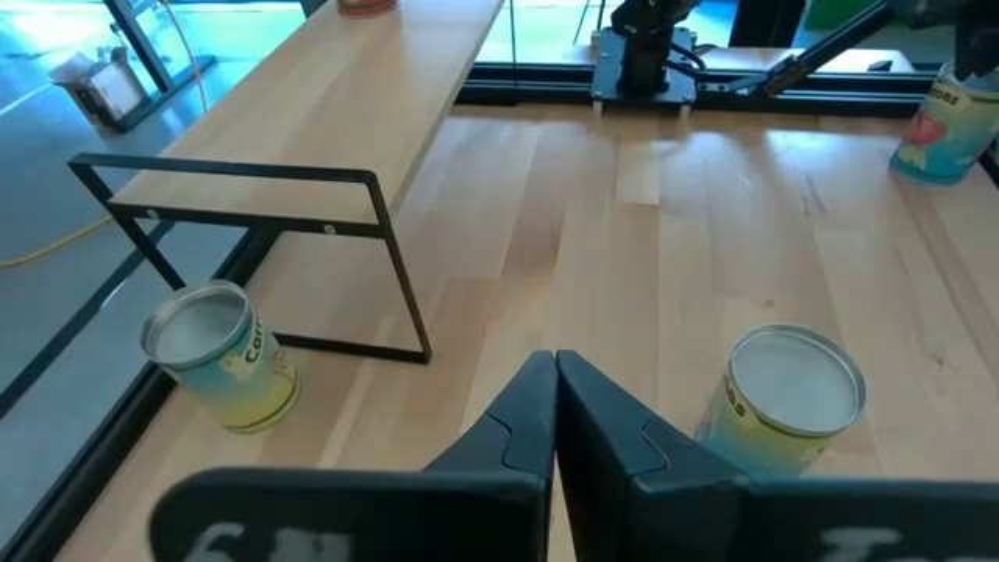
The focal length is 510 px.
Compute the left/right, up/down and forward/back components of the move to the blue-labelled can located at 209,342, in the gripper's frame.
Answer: Left: 203 mm / down: 91 mm / forward: 198 mm.
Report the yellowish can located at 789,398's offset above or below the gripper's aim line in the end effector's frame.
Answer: Down: 92 mm.
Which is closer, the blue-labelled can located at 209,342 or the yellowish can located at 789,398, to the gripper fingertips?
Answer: The yellowish can.
